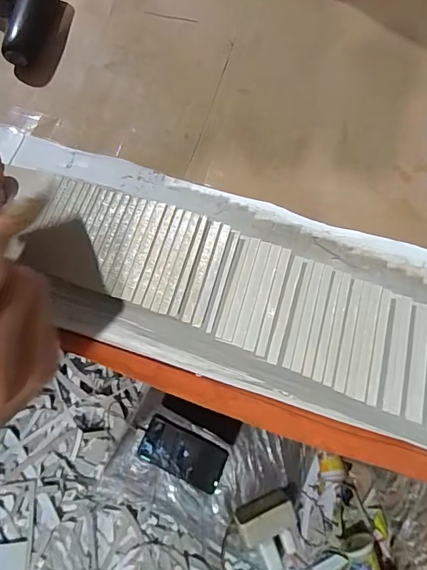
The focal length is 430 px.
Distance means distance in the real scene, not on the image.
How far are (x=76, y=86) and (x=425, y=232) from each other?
34.4cm

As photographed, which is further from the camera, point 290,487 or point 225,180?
point 290,487

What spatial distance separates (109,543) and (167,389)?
772mm

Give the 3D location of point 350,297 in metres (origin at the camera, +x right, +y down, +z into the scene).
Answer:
(0.093, 0.001, 0.305)

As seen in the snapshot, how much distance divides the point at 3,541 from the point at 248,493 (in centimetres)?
49.5

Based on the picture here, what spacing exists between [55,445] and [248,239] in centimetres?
85.9

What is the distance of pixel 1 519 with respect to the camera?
96.3cm

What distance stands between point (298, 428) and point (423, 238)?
181 millimetres

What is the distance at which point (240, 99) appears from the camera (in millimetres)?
393

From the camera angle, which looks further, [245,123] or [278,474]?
[278,474]

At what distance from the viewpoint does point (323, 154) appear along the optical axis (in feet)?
1.259

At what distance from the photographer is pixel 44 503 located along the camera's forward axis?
3.201ft

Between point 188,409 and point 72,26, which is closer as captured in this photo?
point 72,26

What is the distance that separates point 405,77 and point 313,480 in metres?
0.872

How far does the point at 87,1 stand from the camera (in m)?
0.401

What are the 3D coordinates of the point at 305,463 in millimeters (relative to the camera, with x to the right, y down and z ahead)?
(175, 322, 945)

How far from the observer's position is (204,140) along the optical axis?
1.234 feet

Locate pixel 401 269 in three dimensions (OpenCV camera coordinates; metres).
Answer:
(0.150, -0.020, 0.356)

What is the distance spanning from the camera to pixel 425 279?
355 mm

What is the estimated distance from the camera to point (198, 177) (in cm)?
36.6

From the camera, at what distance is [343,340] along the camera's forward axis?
0.984ft
